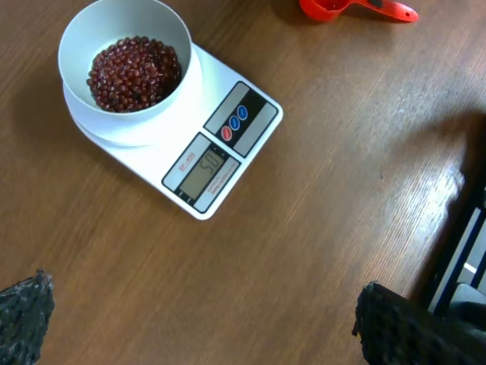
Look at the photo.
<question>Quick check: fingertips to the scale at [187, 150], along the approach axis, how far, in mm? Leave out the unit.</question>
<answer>252</answer>
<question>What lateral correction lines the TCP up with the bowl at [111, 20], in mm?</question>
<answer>left 97</answer>
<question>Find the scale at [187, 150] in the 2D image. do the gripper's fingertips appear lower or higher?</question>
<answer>lower</answer>
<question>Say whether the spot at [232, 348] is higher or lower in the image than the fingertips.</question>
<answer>lower</answer>
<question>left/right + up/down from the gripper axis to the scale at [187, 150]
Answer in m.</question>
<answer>left 0.023, then down 0.048</answer>
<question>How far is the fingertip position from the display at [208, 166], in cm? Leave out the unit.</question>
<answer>25.3</answer>
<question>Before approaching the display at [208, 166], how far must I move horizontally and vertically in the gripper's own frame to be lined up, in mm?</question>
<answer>left 2, then down 63</answer>
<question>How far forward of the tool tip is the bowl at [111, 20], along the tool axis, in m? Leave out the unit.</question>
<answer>0.289</answer>
